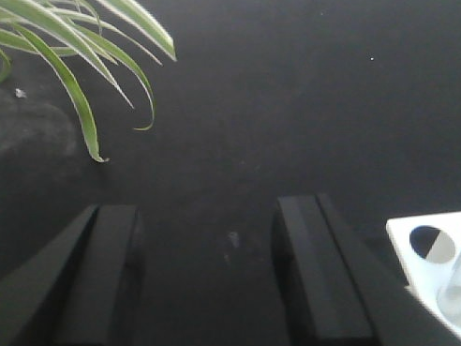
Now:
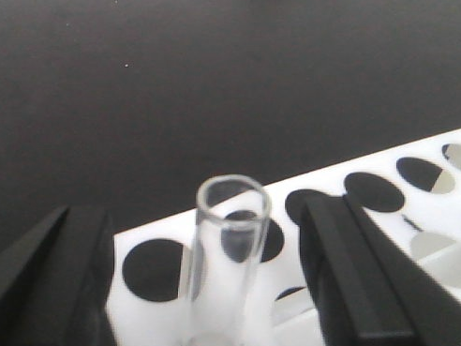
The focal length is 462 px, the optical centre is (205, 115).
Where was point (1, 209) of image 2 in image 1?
[287, 167]
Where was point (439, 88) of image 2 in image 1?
out of view
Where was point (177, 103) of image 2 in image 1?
[416, 100]
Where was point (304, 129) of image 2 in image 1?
out of view
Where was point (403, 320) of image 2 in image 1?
on the gripper
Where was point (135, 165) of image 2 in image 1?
[380, 151]
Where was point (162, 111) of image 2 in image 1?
[403, 106]
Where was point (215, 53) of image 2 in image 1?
[455, 52]
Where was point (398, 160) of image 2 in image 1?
out of view
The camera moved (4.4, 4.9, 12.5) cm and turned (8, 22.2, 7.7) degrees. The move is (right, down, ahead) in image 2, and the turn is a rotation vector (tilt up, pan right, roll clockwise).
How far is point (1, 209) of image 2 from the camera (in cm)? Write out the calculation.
In image 1: (287, 167)
Lens distortion: small
With the camera's turn undone = (287, 167) rotated by (-8, -22.2, -7.7) degrees = (117, 235)
Shift in x = 117 - 1 = 116 px
Pixels from centre = 117 - 205 = -88 px
Depth = (focal length * move right - pixels from centre * move ahead) / shift = (462 * 4.4 - (-88) * 12.5) / 116 = (2032.8 - (-1100)) / 116 = 3132.8 / 116 = 27.0 cm
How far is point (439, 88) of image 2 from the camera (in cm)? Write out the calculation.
In image 1: out of view, so can't triangulate
Depth: about 45.2 cm
